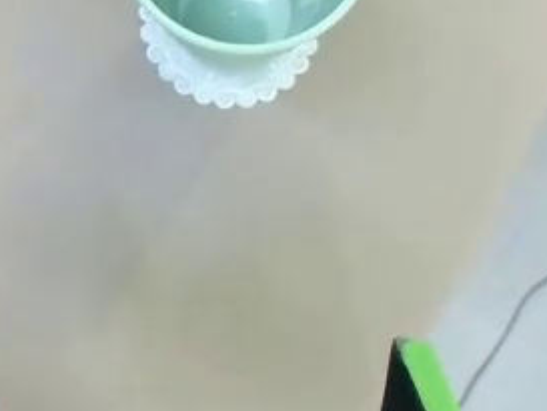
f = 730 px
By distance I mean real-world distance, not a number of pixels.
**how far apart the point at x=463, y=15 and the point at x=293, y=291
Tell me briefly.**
I get 18.3 centimeters.

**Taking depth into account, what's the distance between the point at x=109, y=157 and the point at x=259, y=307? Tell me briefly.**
Straight line: 11.6 centimeters.

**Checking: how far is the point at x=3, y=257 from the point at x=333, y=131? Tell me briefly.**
19.5 centimeters or so.

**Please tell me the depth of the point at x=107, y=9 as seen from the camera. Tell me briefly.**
Depth: 37.9 centimeters.

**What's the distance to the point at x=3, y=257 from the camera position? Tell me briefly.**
The camera is 38.3 centimeters from the point at x=3, y=257.

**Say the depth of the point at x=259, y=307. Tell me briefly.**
About 39.8 centimeters from the camera.

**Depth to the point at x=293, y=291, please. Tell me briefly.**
Maybe 39.9 centimeters.

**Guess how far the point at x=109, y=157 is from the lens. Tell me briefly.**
Estimated at 38.5 centimeters.

